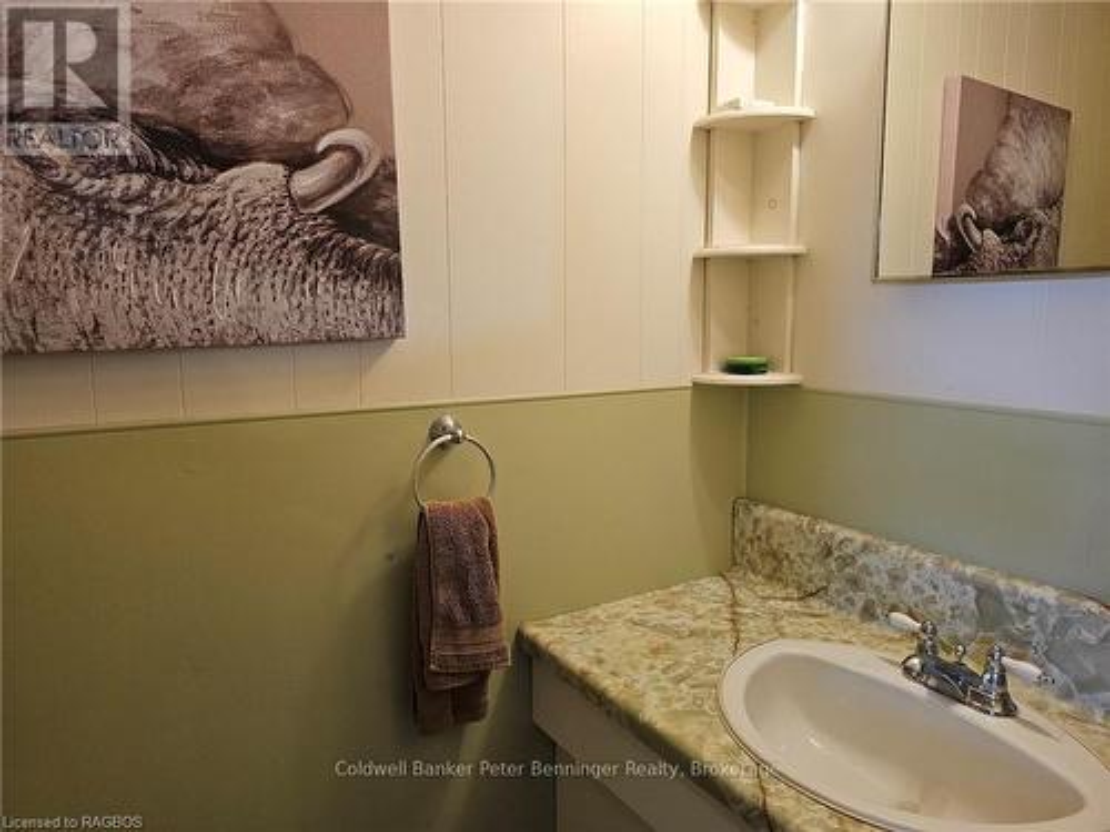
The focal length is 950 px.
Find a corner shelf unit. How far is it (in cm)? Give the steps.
Position in the image: (747, 380)
Endpoints: (693, 378), (800, 380)
Size in pixels = sqrt((800 - 693)^2 + (380 - 378)^2) = 107 px
Real size: about 20.5 cm
Distance = focal length * real size / size in pixels = 950 * 20.5 / 107 = 182.0 cm
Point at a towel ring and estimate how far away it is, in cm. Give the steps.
Position in the image: (445, 438)
Endpoints: (416, 458), (487, 449)
Size in pixels = sqrt((487 - 416)^2 + (458 - 449)^2) = 72 px
Real size: about 12.1 cm
Distance = focal length * real size / size in pixels = 950 * 12.1 / 72 = 159.7 cm
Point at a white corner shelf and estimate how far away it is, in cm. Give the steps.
Position in the image: (753, 118)
Endpoints: (695, 123), (813, 114)
Size in pixels = sqrt((813 - 695)^2 + (123 - 114)^2) = 118 px
Real size: about 21.8 cm
Distance = focal length * real size / size in pixels = 950 * 21.8 / 118 = 175.5 cm
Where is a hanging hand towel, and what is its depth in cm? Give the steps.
Position in the image: (456, 613)
Endpoints: (449, 726), (460, 500)
Size in pixels = sqrt((460 - 449)^2 + (726 - 500)^2) = 226 px
Real size: about 37.5 cm
Distance = focal length * real size / size in pixels = 950 * 37.5 / 226 = 157.6 cm
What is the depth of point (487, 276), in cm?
163.4
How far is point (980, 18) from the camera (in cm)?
153.1
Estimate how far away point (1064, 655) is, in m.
1.46
